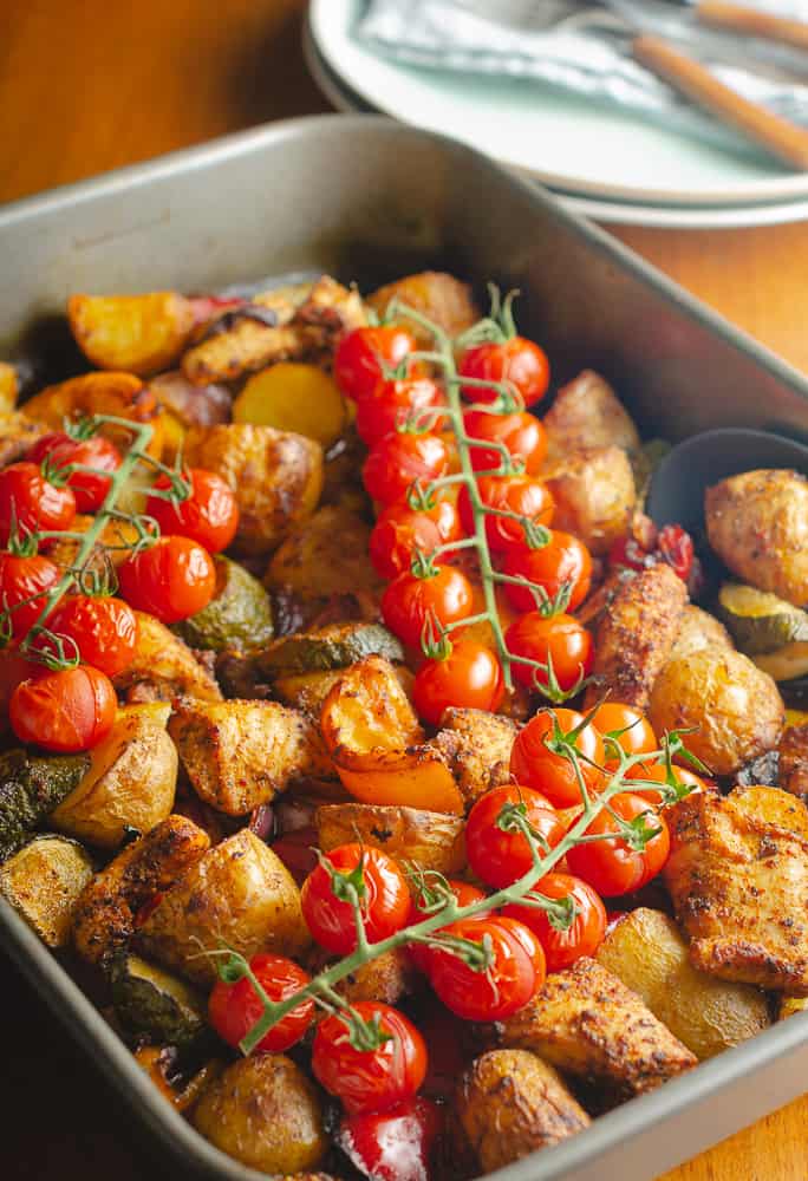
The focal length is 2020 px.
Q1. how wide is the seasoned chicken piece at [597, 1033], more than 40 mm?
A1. no

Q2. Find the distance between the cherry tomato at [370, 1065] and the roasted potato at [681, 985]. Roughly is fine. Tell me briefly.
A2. ~90 mm

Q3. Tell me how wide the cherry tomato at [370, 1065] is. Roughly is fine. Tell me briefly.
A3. About 27 mm.

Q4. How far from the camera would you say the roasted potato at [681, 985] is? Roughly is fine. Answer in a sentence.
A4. It's 522 mm away.

